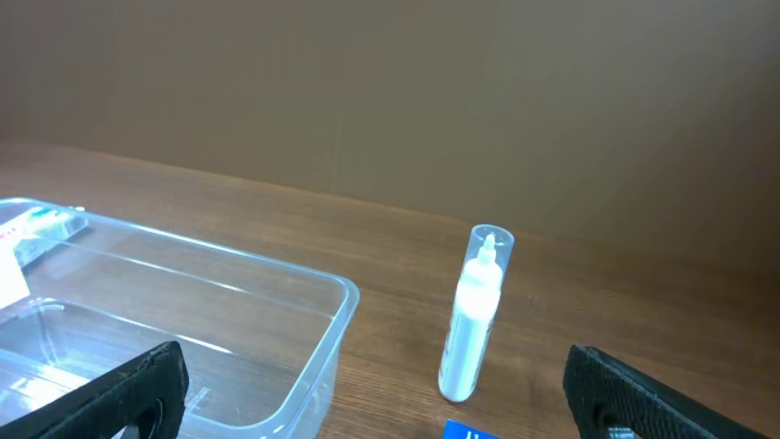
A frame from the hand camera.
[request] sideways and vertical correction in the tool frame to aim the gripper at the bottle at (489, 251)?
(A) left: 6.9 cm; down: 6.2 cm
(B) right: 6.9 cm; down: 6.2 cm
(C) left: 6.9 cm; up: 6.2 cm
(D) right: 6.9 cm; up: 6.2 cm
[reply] (B) right: 6.9 cm; down: 6.2 cm
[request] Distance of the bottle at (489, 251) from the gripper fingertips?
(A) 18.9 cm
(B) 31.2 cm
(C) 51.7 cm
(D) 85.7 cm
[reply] (A) 18.9 cm
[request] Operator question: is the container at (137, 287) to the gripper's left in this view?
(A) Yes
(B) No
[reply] (A) Yes
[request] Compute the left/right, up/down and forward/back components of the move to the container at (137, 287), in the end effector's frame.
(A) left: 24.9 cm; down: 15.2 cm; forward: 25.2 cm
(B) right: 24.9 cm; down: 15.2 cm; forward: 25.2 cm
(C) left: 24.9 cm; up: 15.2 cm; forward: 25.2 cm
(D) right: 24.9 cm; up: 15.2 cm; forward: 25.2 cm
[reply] (A) left: 24.9 cm; down: 15.2 cm; forward: 25.2 cm
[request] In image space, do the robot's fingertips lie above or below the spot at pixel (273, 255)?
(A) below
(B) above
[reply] (A) below
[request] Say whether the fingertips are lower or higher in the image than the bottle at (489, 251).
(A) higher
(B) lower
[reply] (B) lower
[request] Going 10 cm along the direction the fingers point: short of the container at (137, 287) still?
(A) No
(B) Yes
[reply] (B) Yes
